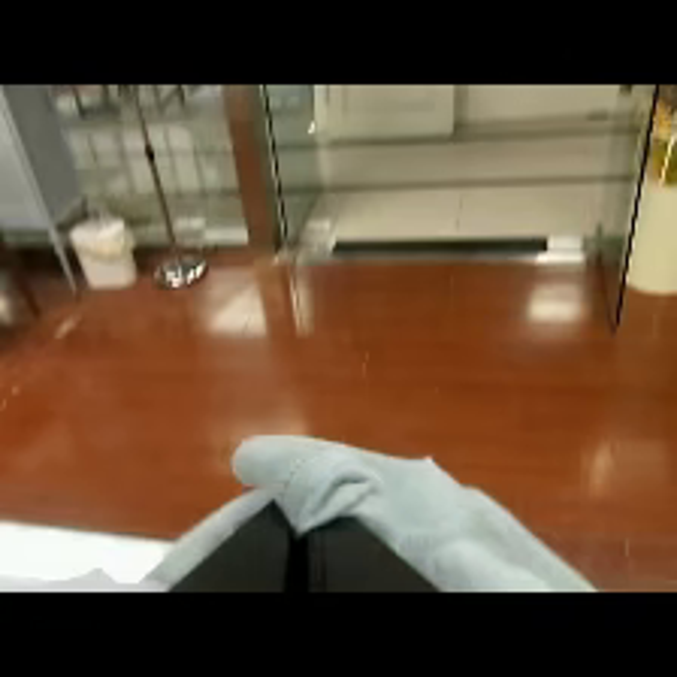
Query: camera to the point at <445, 288> distance pls
Use centimeters. A rough figure will do. Spell it out.
Result: two hundred fifty-eight centimetres
Query: camera to the point at <666, 497> distance pls
Use centimeters. A rough figure will do. Spell it out.
Result: one hundred seventy-two centimetres
Query: camera to the point at <445, 330> distance pls
Use centimeters. A rough figure will do. Spell it out.
Result: two hundred thirty-six centimetres
Query: camera to the point at <457, 191> distance pls
Use centimeters. A rough figure will do. Spell it out.
Result: two hundred eighty-four centimetres
Query: camera to the point at <128, 460> distance pls
Use centimeters. A rough figure will do. Spell it out.
Result: two hundred ten centimetres
Query: camera to the point at <207, 412> distance pls
Use centimeters. A rough figure will do. Spell it out.
Result: two hundred twenty-four centimetres
Query: Where along the depth axis is the point at <391, 340>, counting from the camera, in centimeters? A rough figure will do. Spell it out.
Result: two hundred thirty-seven centimetres
